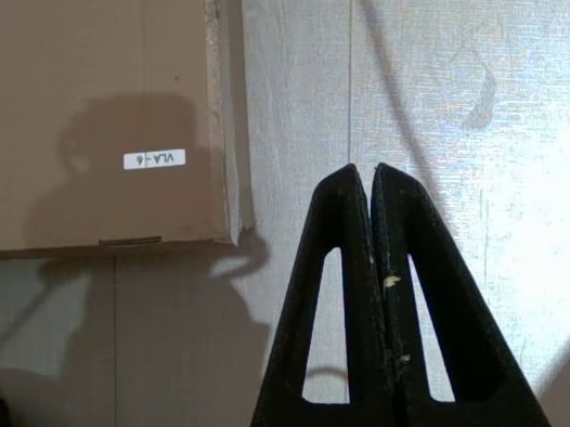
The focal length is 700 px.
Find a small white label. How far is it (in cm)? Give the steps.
Position in the image: (153, 159)
Opposite edges: (122, 162), (187, 156)
Size in the image = √((187 - 122)² + (162 - 156)²) = 65 px
Physical size ≈ 4.6 cm
Depth = focal length · physical size / size in the image = 700 · 4.6 / 65 = 49.5 cm
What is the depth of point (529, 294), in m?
0.65
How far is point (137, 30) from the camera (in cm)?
50.0
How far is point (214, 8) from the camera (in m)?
0.50
